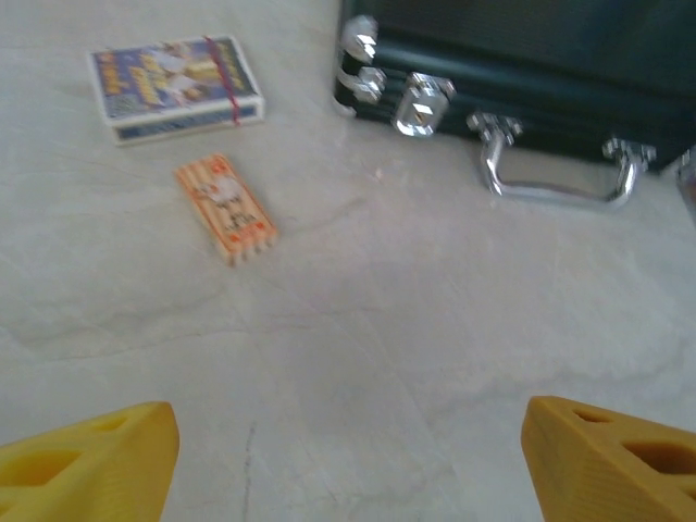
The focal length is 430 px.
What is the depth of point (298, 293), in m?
0.221
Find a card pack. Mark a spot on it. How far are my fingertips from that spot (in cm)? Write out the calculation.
Where the fingertips would meet: at (349, 423), depth ≈ 9.3 cm
Card pack: at (174, 87), depth ≈ 24.5 cm
Forward = object depth - fingertip depth = 24.5 - 9.3 = 15.2 cm
Right of the fingertips ≈ -9.9 cm
Down from the fingertips ≈ -13.6 cm
Total distance = sqrt(forward^2 + right^2 + down^2) = sqrt(15.2^2 + (-9.9)^2 + (-13.6)^2) = 22.7 cm
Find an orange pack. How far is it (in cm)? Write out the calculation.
Position in the image: (226, 209)
Edges: (201, 220), (250, 191)
Size in the image = sqrt((250 - 201)^2 + (220 - 191)^2) = 57 px
Actual size ≈ 2.9 cm
Depth = focal length * actual size / size in the image = 430 * 2.9 / 57 = 21.9 cm
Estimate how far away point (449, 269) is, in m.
0.244
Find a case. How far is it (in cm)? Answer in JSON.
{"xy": [522, 54], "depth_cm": 23.9}
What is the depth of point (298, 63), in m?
0.298
